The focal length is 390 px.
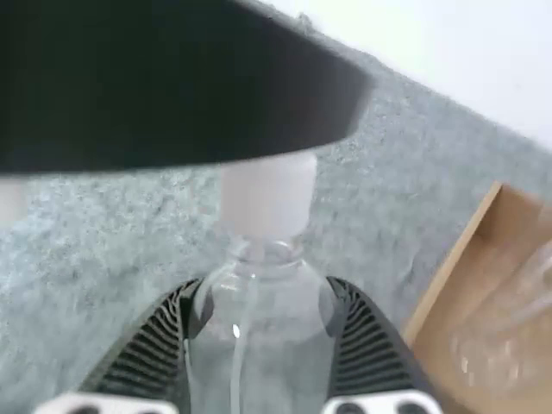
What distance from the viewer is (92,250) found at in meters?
0.24

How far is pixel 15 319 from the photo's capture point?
0.678 ft

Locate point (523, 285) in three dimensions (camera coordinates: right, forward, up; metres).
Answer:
(0.113, 0.185, -0.037)

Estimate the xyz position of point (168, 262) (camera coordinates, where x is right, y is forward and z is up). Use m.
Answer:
(-0.072, 0.242, -0.034)

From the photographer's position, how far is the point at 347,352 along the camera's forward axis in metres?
0.10

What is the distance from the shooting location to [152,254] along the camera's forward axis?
0.24 meters

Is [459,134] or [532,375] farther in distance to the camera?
[459,134]

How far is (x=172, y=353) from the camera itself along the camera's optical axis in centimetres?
8.9

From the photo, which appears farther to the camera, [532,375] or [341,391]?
[532,375]

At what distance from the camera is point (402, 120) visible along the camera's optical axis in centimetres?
37.4

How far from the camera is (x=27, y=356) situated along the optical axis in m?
0.20

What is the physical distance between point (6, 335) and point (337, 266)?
0.19 m

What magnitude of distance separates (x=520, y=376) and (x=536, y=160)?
0.22 metres

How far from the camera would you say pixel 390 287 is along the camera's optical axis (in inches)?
9.95

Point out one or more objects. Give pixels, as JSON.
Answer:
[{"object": "bottle", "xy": [259, 345]}]

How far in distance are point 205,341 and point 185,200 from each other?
18.6 centimetres

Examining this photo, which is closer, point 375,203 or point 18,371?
point 18,371

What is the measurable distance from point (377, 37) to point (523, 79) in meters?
0.16
